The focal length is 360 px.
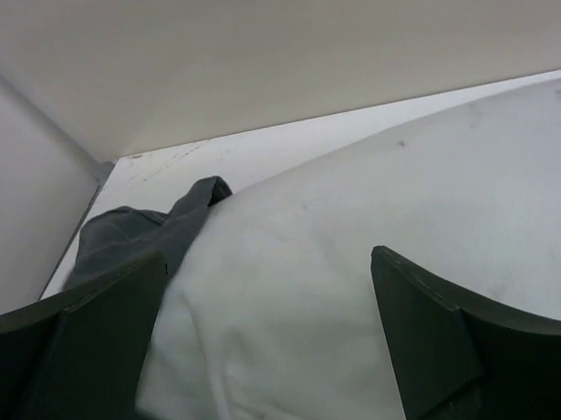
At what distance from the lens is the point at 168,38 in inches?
21.14

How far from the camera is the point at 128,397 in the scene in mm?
113

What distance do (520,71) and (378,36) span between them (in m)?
0.200

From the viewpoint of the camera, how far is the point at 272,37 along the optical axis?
0.508 m

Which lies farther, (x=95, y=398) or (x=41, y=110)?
(x=41, y=110)

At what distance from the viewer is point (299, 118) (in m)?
0.621

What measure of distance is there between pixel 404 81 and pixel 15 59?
0.659 meters

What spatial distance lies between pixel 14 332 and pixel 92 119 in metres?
0.755

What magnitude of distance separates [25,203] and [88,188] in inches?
6.00

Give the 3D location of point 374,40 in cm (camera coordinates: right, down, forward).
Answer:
(12.7, -23.0, 48.6)

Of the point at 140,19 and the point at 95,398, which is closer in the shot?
the point at 95,398

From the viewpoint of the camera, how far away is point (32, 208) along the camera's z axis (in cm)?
71.8

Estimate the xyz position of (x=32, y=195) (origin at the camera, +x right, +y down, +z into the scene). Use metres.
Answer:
(-0.502, -0.030, 0.721)

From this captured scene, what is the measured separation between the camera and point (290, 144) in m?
0.592

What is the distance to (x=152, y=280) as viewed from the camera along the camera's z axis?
5.29 inches

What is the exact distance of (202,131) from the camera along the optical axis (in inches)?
27.08

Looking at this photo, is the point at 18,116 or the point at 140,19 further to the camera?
the point at 18,116
